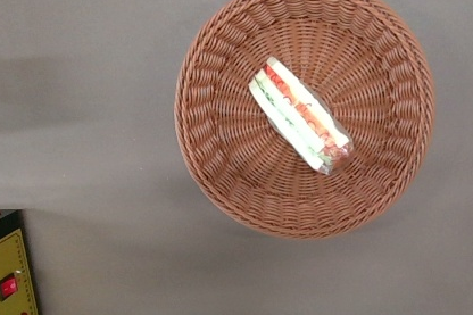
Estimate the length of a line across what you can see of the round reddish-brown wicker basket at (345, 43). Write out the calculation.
True size ≈ 29.0 cm
Edge pixels: (175, 108), (433, 108)
Size in pixels = 433 − 175 = 258 px
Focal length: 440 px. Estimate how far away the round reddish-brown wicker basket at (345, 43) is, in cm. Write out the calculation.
Depth = focal length × true size ÷ size in pixels = 440 × 29.0 ÷ 258 = 49.5 cm
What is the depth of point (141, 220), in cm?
59.4
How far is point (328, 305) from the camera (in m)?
0.624
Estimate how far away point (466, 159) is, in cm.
56.3
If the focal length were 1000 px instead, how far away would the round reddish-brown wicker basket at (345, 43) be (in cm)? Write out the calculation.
Depth = focal length × true size ÷ size in pixels = 1000 × 29.0 ÷ 258 = 112.4 cm
